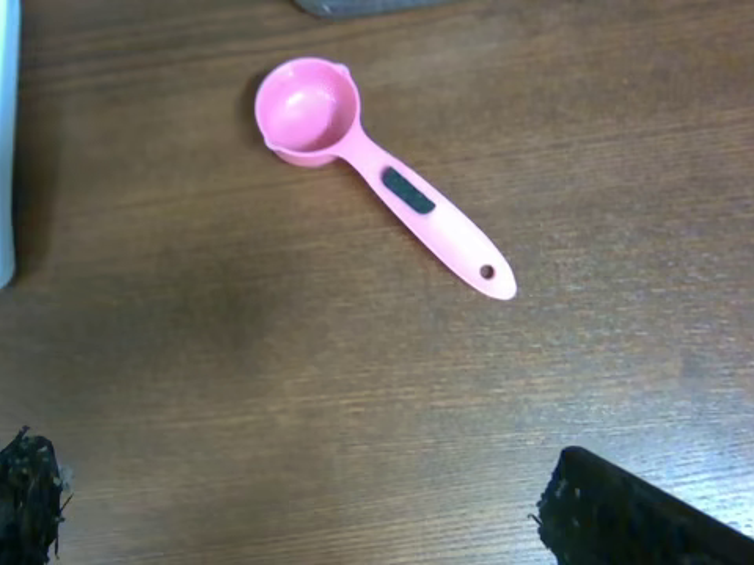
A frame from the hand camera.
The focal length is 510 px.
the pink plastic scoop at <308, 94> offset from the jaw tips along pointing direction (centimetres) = 18
